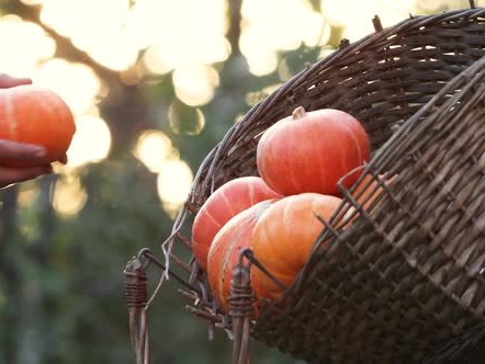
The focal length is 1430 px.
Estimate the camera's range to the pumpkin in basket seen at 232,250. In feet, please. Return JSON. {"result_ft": 5.4}
